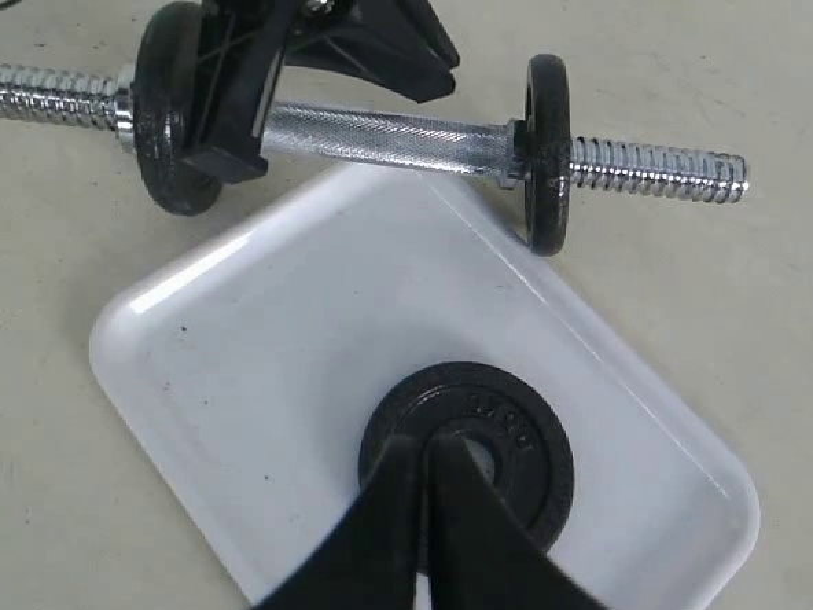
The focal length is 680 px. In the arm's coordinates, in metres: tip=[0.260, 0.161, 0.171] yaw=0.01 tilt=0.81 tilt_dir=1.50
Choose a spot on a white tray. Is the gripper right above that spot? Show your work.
White tray: at (275, 359)
Spot straight below the gripper: (387, 562)
Offset right in the image ≈ -0.054 m
Offset up in the image ≈ 0.085 m
Image right, in the arm's axes = (cos(yaw), sin(yaw)) = (cos(0.01), sin(0.01)) = (1.000, 0.010)
Image up, in the arm's axes = (-sin(yaw), cos(yaw)) = (-0.010, 1.000)
Move = offset right × image right + offset up × image up = -0.054 × (1.000, 0.010) + 0.085 × (-0.010, 1.000) = (-0.055, 0.084) m
Goal = tip + move = (0.260, 0.161) + (-0.055, 0.084) = (0.205, 0.245) m
Distance to move = √((-0.055)² + 0.084²) = 0.100 m
Lined up (within 0.02 m)? 0.100 ≥ 0.02, so no
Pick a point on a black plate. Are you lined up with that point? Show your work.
Black plate: at (536, 460)
Spot straight below the gripper: (387, 562)
Offset right in the image ≈ 0.061 m
Offset up in the image ≈ 0.041 m
Image right, in the arm's axes = (cos(yaw), sin(yaw)) = (cos(0.01), sin(0.01)) = (1.000, 0.010)
Image up, in the arm's axes = (-sin(yaw), cos(yaw)) = (-0.010, 1.000)
Move = offset right × image right + offset up × image up = 0.061 × (1.000, 0.010) + 0.041 × (-0.010, 1.000) = (0.061, 0.042) m
Goal = tip + move = (0.260, 0.161) + (0.061, 0.042) = (0.321, 0.203) m
Distance to move = √(0.061² + 0.042²) = 0.074 m
Lined up (within 0.02 m)? 0.074 ≥ 0.02, so no
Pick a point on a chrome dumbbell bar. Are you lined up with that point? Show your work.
Chrome dumbbell bar: at (385, 135)
Spot straight below the gripper: (387, 562)
Offset right in the image ≈ -0.011 m
Offset up in the image ≈ 0.171 m
Image right, in the arm's axes = (cos(yaw), sin(yaw)) = (cos(0.01), sin(0.01)) = (1.000, 0.010)
Image up, in the arm's axes = (-sin(yaw), cos(yaw)) = (-0.010, 1.000)
Move = offset right × image right + offset up × image up = -0.011 × (1.000, 0.010) + 0.171 × (-0.010, 1.000) = (-0.013, 0.171) m
Goal = tip + move = (0.260, 0.161) + (-0.013, 0.171) = (0.247, 0.332) m
Distance to move = √((-0.013)² + 0.171²) = 0.171 m
Lined up (within 0.02 m)? 0.171 ≥ 0.02, so no
